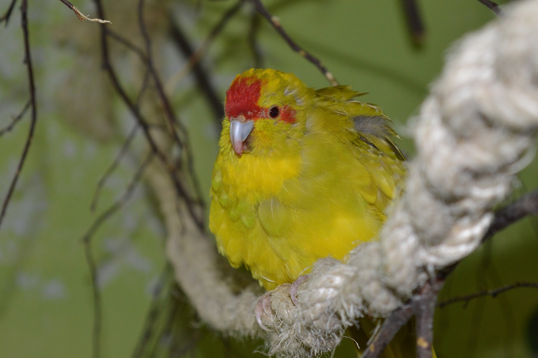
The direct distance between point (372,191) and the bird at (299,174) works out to 4 cm.
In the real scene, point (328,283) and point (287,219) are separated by 8 cm, point to point.
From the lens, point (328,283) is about 27 cm away.
